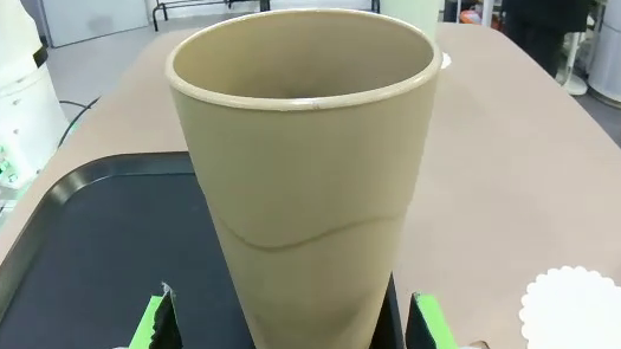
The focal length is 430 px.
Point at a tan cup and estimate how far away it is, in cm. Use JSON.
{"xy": [306, 211], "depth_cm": 11.7}
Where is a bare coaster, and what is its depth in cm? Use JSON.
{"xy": [584, 329], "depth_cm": 20.7}
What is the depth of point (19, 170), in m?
0.564
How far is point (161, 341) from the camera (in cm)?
11.5
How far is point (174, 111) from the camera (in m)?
0.447
